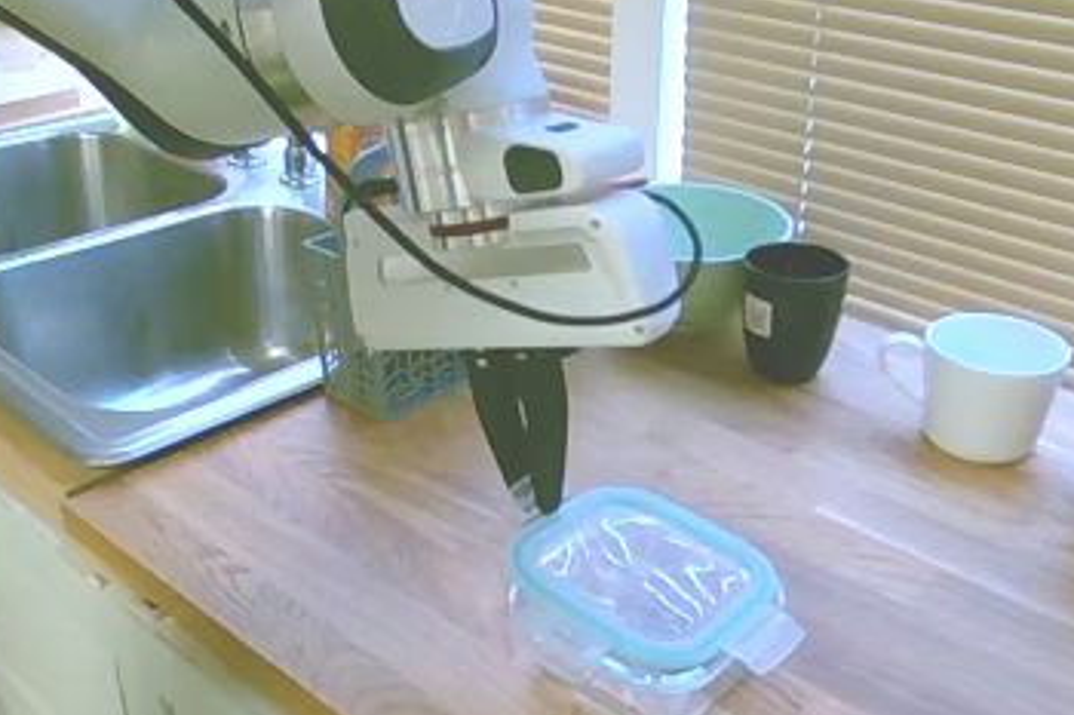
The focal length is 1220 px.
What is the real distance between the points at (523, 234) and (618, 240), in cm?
5.8
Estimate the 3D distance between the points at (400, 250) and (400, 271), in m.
0.012
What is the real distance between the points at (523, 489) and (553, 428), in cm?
4.2
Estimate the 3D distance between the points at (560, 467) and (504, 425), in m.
0.040
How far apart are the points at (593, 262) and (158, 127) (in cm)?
21.6
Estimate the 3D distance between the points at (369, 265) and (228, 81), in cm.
17.0
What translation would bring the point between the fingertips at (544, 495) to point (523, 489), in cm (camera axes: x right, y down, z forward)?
-1.2, -0.4, -0.7
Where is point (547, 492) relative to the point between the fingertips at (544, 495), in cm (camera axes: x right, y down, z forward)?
0.2, -0.3, -1.5
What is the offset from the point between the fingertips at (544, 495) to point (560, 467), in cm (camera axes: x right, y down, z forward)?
0.9, -1.6, -0.9
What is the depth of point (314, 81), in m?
0.513
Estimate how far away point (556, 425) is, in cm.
67.2
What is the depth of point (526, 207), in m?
0.598
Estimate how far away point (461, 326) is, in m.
0.660
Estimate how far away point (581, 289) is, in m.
0.606
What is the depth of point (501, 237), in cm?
62.5
